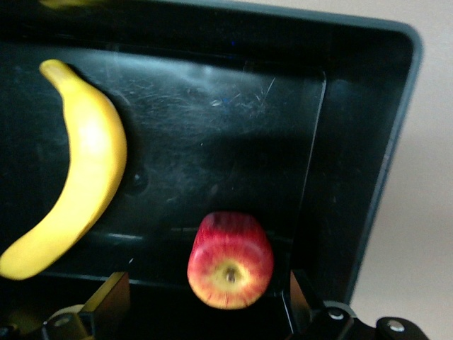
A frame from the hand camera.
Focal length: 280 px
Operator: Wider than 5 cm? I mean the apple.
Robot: yes
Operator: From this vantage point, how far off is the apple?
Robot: 20 cm
